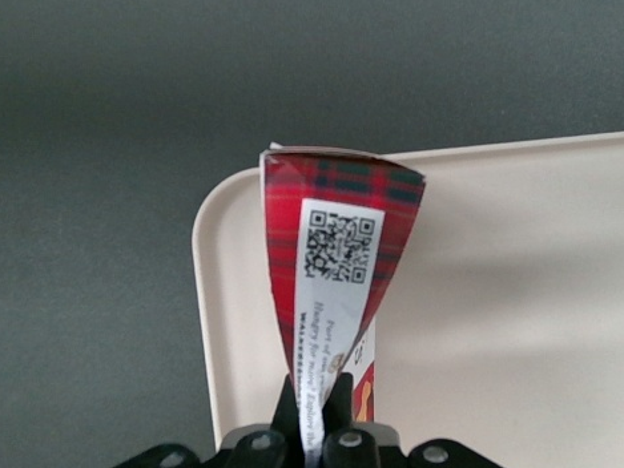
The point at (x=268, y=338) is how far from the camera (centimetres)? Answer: I'd say 25.3 centimeters.
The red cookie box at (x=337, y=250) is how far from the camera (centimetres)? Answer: I'd say 11.6 centimeters.
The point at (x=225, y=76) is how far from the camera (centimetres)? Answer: I'd say 25.5 centimeters.
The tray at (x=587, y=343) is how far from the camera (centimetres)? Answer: I'd say 25.5 centimeters.
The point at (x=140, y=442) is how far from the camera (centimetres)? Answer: I'd say 25.3 centimeters.
